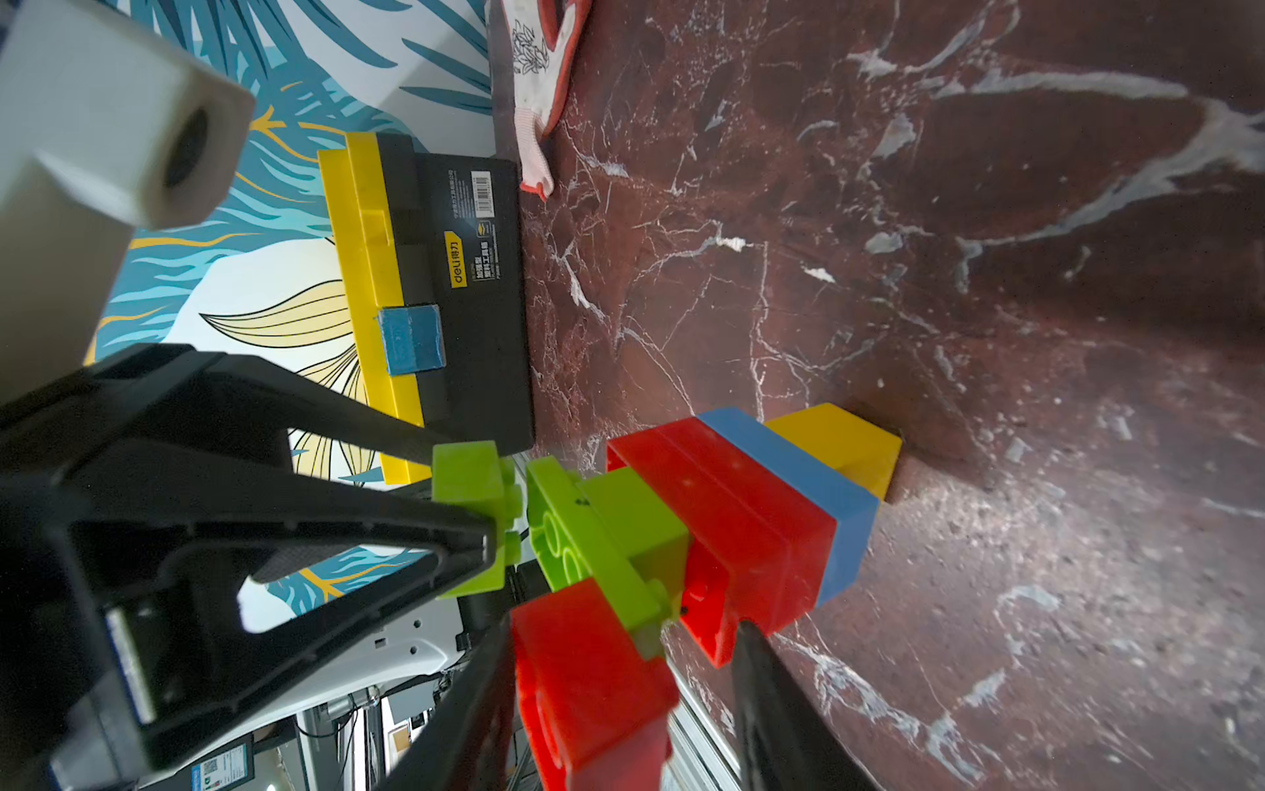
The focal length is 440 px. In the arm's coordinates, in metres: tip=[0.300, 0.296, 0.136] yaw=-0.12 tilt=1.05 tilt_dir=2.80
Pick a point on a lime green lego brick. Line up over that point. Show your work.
Lime green lego brick: pixel (472, 473)
Where the gripper would land: (747, 583)
Offset right in the picture ≈ -0.057 m
Offset up in the picture ≈ 0.016 m
Picture right, in the arm's axes = (cos(yaw), sin(yaw)) = (cos(-0.12), sin(-0.12)) = (0.993, -0.120)
Picture up, in the arm's axes = (-sin(yaw), cos(yaw)) = (0.120, 0.993)
Move = offset right * picture right + offset up * picture up = -0.057 * (0.993, -0.120) + 0.016 * (0.120, 0.993) = (-0.055, 0.023) m
Goal = tip + move = (0.300, 0.296) + (-0.055, 0.023) = (0.245, 0.319) m
Length of the move = sqrt((-0.055)^2 + 0.023^2) = 0.060 m
Lined up to begin with (within 0.02 m)? 0.060 >= 0.02, so no
